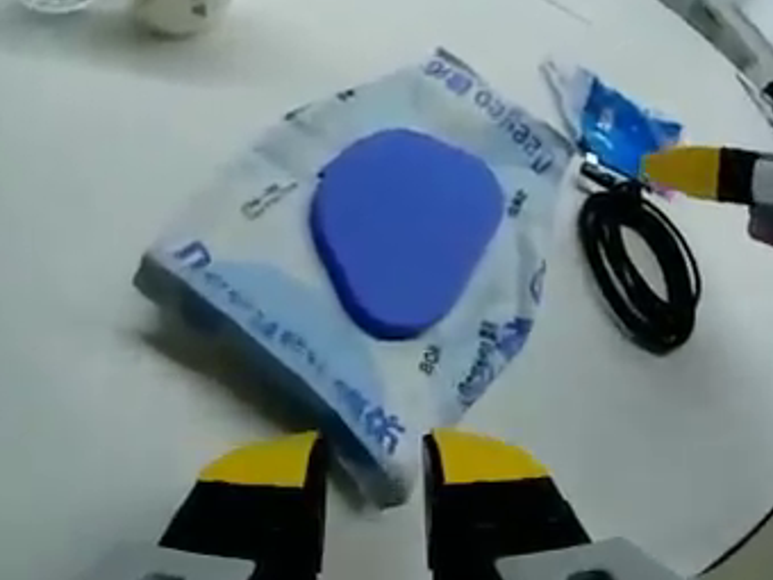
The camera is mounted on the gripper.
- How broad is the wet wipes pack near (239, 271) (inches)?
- 5.2 inches.
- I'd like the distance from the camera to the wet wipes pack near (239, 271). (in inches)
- 5.9 inches.
